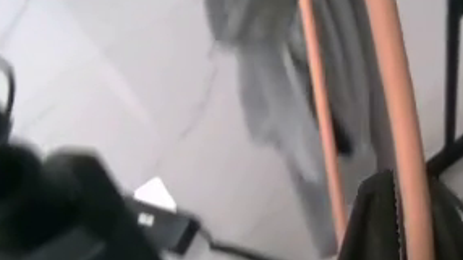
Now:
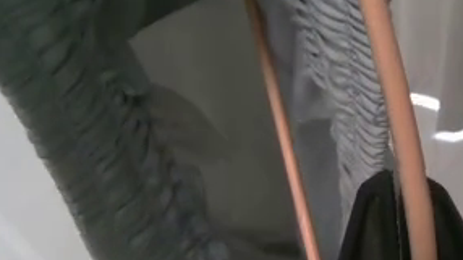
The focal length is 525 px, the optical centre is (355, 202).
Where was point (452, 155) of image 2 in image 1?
out of view
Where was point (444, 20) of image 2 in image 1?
out of view
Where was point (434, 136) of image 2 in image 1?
out of view
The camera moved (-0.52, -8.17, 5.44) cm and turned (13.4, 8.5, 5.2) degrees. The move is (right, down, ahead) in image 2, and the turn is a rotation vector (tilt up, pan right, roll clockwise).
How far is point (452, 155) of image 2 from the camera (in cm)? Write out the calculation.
Same point in image 1: out of view, so can't triangulate
Estimated depth ≈ 151.8 cm
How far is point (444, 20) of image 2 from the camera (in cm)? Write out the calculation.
Same point in image 1: out of view, so can't triangulate
Estimated depth ≈ 133.7 cm
